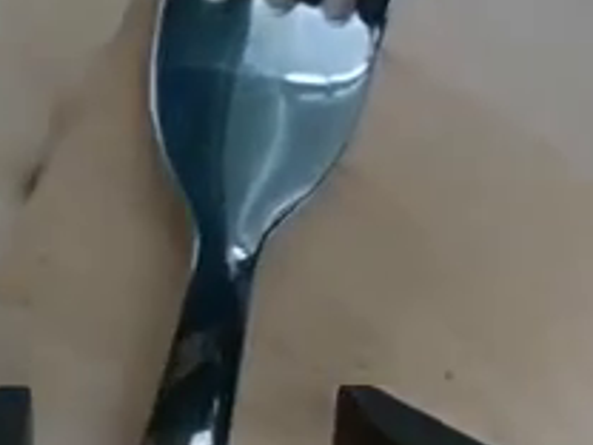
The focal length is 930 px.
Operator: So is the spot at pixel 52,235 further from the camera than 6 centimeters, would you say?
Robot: yes
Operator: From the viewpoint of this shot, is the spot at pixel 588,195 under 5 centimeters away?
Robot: no
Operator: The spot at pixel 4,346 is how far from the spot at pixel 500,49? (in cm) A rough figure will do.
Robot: 6 centimeters
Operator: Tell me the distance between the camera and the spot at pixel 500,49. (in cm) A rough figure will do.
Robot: 11 centimeters
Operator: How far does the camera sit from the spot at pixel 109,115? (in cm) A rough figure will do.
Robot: 10 centimeters
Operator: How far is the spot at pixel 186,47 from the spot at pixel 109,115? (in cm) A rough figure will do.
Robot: 1 centimeter
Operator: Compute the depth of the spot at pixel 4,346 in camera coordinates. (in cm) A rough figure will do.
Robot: 10 centimeters
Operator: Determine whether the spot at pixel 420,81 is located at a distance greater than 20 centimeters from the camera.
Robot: no
